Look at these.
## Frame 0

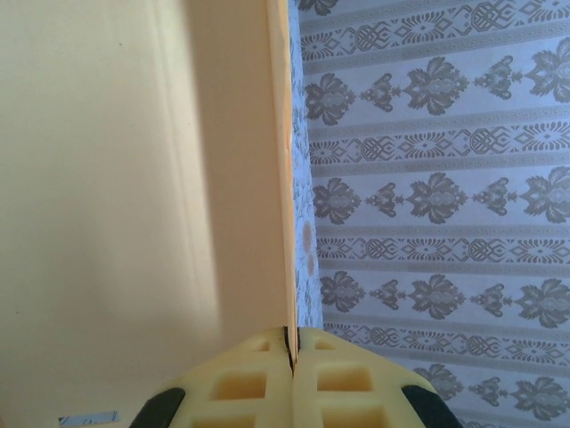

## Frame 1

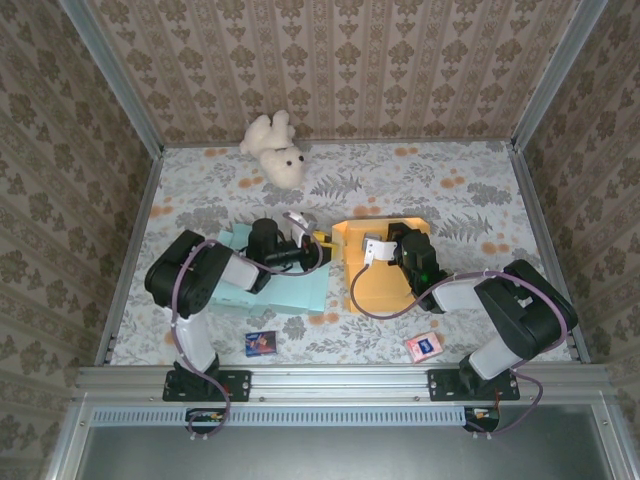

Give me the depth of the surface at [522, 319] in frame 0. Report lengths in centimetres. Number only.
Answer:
45.8
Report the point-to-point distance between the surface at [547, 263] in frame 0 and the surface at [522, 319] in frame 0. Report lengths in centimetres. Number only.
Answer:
8.3
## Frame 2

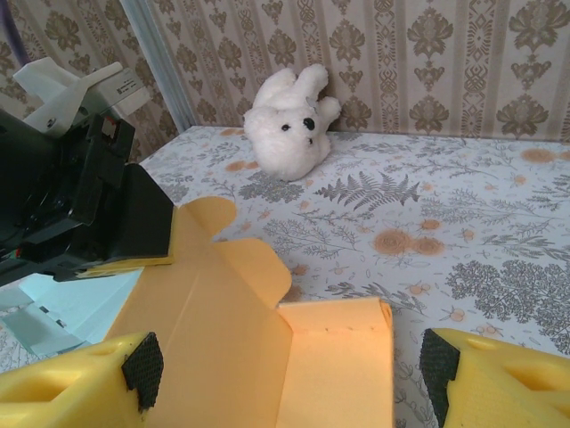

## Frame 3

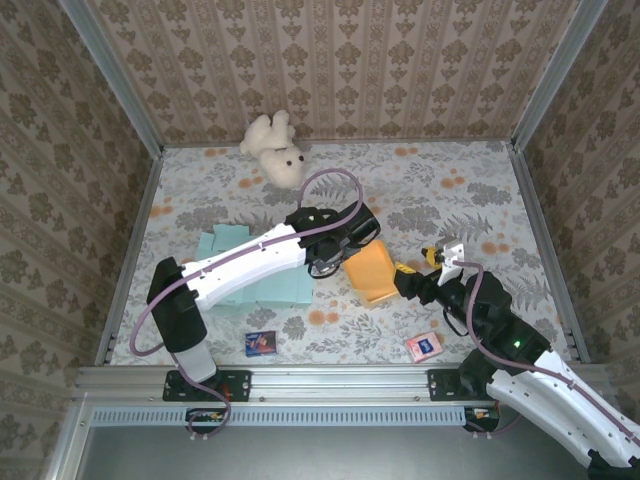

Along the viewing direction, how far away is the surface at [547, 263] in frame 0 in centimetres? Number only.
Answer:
43.3
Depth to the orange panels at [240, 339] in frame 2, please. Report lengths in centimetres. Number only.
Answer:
27.0
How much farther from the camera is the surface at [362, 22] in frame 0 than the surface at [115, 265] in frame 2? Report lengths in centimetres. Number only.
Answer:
25.7
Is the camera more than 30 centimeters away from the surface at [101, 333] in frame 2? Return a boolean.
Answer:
true
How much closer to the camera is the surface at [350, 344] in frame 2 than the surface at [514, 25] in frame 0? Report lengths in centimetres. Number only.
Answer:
6.6
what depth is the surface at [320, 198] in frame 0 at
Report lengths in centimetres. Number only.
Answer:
51.2
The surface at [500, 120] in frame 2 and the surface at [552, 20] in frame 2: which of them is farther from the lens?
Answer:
surface at [500, 120] in frame 2
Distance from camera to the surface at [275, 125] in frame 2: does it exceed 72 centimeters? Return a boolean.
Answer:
false
